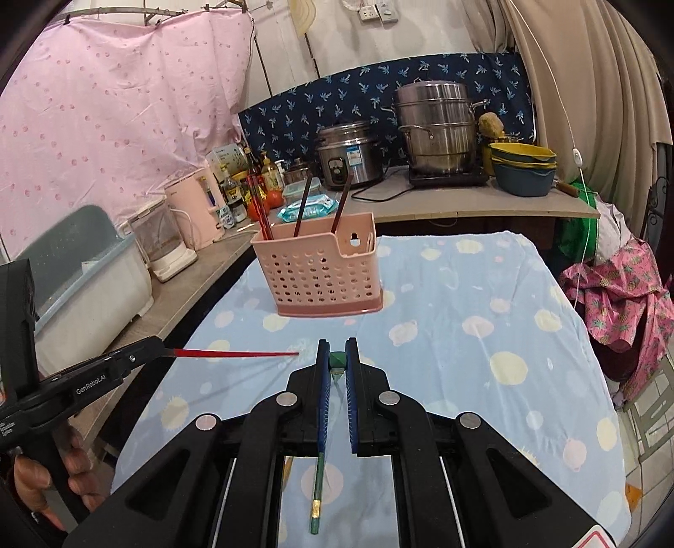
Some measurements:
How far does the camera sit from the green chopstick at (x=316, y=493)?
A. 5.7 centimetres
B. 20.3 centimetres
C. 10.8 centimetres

B

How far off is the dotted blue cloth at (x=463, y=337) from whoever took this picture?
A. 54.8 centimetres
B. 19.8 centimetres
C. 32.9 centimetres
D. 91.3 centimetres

C

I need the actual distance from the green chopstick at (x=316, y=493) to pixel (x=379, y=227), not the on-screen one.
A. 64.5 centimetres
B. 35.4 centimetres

A

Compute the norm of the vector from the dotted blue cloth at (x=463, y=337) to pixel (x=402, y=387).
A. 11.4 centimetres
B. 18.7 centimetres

A

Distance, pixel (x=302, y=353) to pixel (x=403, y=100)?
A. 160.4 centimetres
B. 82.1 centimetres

B

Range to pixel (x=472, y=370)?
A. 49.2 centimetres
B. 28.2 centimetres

B

